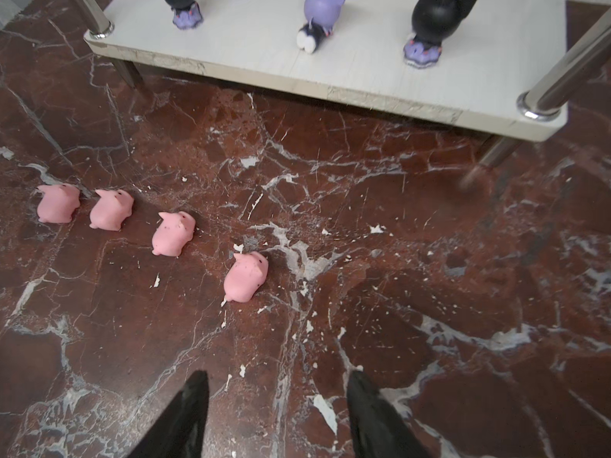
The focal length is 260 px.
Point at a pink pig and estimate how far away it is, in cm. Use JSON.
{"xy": [112, 209], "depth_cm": 27.2}
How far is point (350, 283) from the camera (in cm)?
24.4
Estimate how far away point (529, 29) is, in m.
0.246
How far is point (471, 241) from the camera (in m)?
0.246
